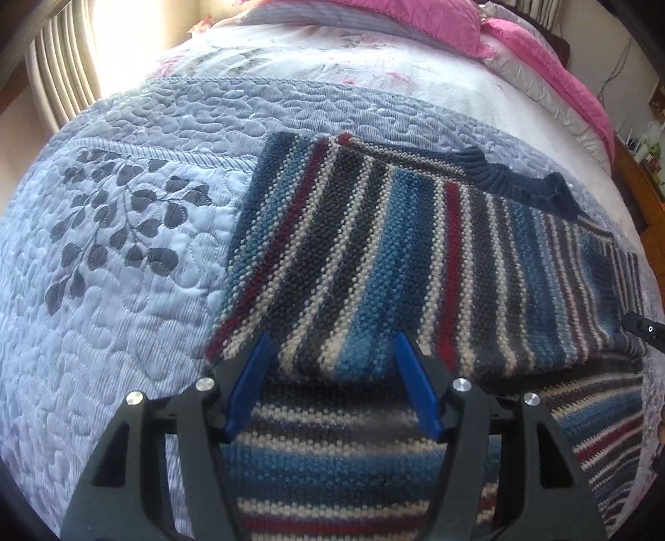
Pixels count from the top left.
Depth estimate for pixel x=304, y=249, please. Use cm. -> 15.1
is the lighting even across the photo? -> no, it's brighter at the top left and dimmer toward the right side.
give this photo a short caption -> gripper folding a striped knit on a bed
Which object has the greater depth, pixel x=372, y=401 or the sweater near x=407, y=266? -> sweater near x=407, y=266
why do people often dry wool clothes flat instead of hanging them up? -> wet wool is heavy and can stretch out of shape when it hangs.
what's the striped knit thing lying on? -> a light blue quilted bedspread
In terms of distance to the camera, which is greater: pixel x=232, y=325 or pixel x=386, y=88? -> pixel x=386, y=88
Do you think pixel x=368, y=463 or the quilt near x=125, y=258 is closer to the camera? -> pixel x=368, y=463
